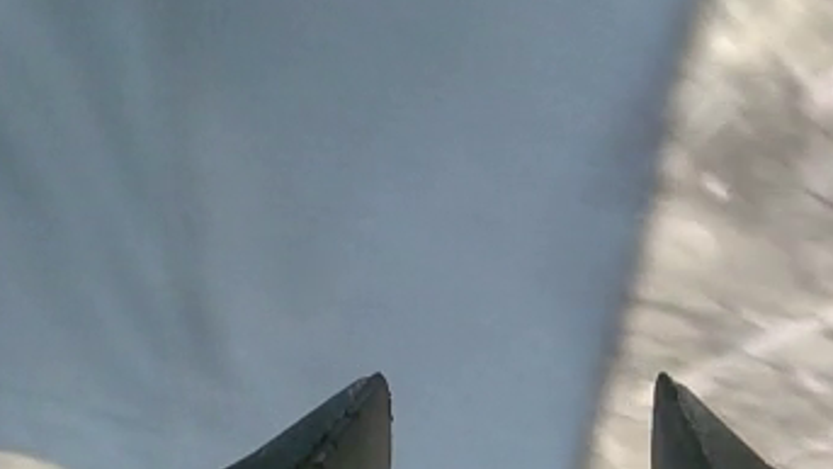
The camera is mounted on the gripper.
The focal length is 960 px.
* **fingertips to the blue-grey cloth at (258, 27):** 114mm
